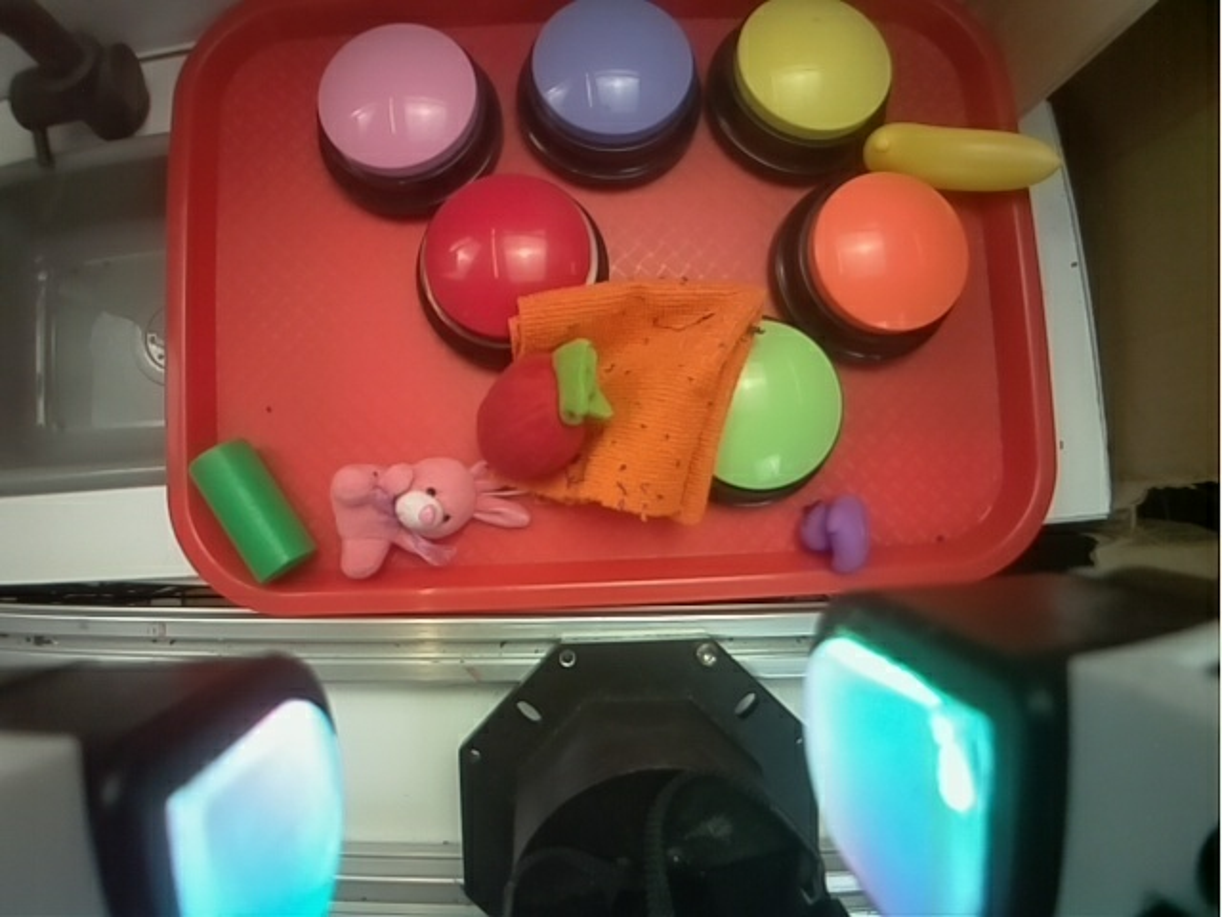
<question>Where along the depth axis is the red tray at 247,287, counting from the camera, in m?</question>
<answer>approximately 0.286 meters</answer>
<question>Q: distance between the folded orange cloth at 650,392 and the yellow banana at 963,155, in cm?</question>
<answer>approximately 17.9 centimeters</answer>
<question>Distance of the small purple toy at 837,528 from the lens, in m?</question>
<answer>approximately 0.265 meters</answer>
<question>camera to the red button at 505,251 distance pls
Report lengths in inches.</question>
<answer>approximately 9.7 inches</answer>
